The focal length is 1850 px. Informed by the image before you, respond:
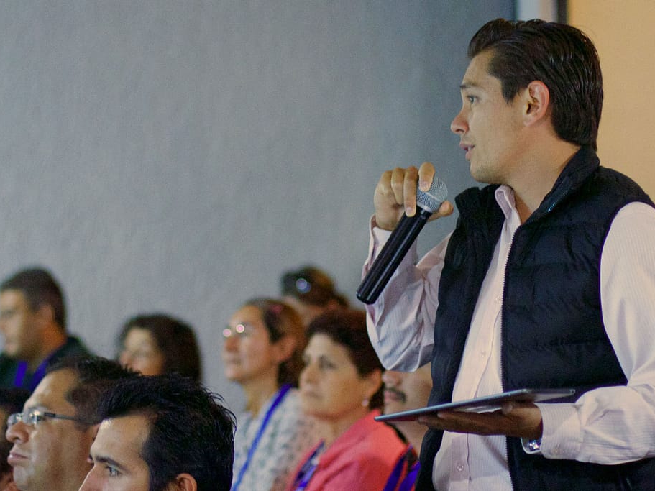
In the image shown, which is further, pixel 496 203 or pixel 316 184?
pixel 316 184

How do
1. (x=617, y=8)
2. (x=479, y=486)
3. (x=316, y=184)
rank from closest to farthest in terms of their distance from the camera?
(x=479, y=486) < (x=617, y=8) < (x=316, y=184)

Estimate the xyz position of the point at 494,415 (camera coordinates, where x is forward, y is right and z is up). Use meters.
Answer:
(2.64, 0.24, -0.24)

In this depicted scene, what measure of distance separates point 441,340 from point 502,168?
13.1 inches

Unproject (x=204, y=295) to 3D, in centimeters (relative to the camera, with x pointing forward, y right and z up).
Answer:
(816, -54, -22)

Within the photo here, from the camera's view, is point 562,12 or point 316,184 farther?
point 316,184

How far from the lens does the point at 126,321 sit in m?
7.99

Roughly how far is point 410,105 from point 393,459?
2303mm

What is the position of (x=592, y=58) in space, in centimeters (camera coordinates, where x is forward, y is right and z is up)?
(334, 48, 34)

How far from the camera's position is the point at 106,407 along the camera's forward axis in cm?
359

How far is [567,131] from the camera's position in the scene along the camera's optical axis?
3.30m

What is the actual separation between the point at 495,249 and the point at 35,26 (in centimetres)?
490

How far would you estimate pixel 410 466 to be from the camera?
5.11m

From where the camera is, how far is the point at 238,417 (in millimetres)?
7715

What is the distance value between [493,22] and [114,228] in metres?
4.76

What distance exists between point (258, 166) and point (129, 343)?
3.14 ft

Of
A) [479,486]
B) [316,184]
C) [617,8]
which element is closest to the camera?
[479,486]

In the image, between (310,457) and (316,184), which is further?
(316,184)

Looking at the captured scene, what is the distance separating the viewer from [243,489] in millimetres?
6451

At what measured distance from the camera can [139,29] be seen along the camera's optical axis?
804 cm

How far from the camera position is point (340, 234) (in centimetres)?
781

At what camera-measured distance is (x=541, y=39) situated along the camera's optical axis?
10.9 ft

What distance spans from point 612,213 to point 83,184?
523cm
